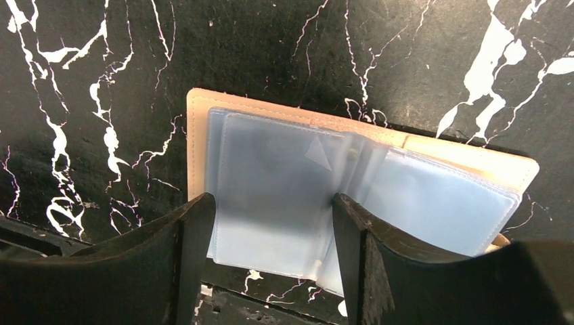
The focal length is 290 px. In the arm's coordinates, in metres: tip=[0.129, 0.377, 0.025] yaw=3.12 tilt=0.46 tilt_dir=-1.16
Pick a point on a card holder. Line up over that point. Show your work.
Card holder: at (281, 164)
Going straight down, the gripper lands at: (273, 197)
Gap right in the picture ≈ 0.005 m
Gap up in the picture ≈ 0.019 m
Picture right, in the arm's axes = (cos(yaw), sin(yaw)) = (cos(3.12), sin(3.12)) = (-1.000, 0.022)
Picture up, in the arm's axes = (-sin(yaw), cos(yaw)) = (-0.022, -1.000)
Move = gap right × picture right + gap up × picture up = 0.005 × (-1.000, 0.022) + 0.019 × (-0.022, -1.000) = (-0.005, -0.019) m
Goal = tip + move = (0.129, 0.377) + (-0.005, -0.019) = (0.124, 0.358) m
Distance to move = √((-0.005)² + (-0.019)²) = 0.01965 m
Lined up to begin with (within 0.02 m)? 0.01965 < 0.02, so yes
